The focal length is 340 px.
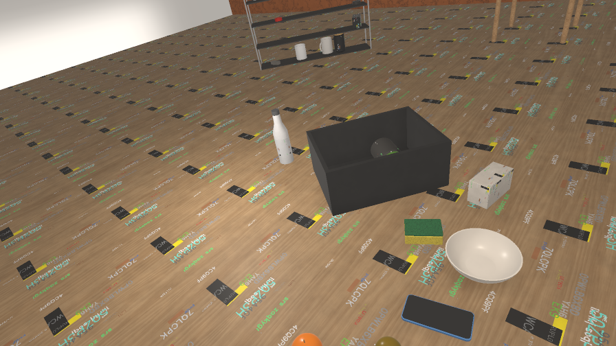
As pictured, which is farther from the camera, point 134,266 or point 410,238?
point 134,266

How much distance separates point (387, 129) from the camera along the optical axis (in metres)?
1.316

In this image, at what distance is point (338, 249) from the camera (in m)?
0.987

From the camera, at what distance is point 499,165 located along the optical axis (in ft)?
3.467

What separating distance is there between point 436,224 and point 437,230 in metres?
0.024

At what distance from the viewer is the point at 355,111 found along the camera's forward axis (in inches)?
68.41

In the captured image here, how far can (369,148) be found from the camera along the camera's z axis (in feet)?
4.415

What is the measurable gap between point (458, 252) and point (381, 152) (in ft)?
1.499

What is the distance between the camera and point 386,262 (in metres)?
0.919

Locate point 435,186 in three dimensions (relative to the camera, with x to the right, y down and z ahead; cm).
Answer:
(42.0, 4.4, 113.1)

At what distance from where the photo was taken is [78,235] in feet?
4.134

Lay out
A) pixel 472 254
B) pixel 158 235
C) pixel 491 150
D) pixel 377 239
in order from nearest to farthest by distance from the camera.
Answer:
pixel 472 254 < pixel 377 239 < pixel 158 235 < pixel 491 150

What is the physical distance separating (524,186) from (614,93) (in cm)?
82.3

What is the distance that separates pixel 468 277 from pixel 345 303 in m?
0.294

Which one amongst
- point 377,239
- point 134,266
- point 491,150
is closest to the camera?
point 377,239

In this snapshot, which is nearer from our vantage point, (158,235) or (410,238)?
(410,238)

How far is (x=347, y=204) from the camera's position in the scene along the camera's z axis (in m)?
1.095

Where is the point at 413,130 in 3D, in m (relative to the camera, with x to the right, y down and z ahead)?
(0.391, -0.159, 1.273)

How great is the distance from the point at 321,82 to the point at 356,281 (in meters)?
1.550

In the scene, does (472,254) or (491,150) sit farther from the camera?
(491,150)

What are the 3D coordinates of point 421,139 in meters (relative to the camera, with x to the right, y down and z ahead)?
(0.405, -0.122, 1.228)

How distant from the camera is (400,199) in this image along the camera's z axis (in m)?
1.122

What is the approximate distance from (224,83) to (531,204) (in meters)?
2.113
